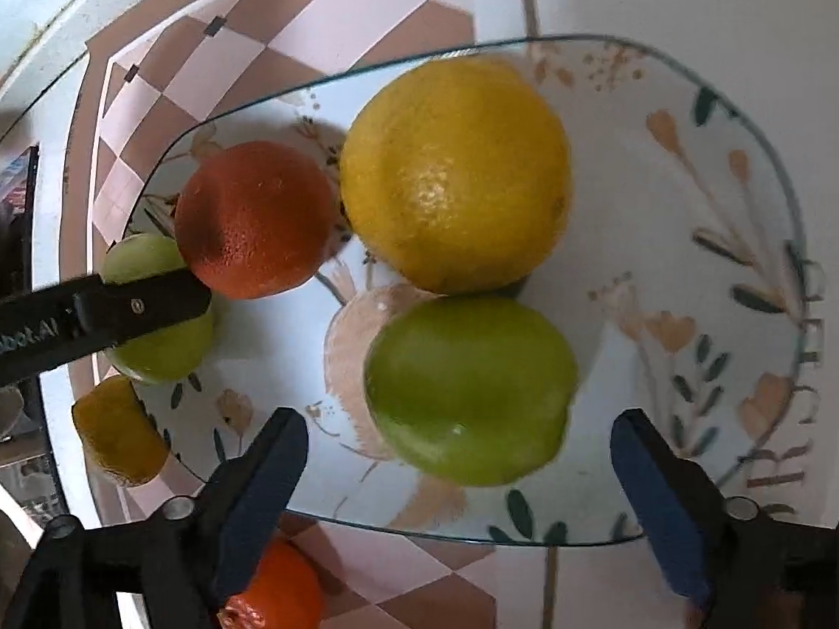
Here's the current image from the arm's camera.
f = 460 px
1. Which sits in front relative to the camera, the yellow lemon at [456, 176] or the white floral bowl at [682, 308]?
the yellow lemon
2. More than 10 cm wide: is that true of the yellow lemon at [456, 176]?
no
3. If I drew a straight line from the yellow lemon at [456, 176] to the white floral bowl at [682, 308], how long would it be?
87 mm
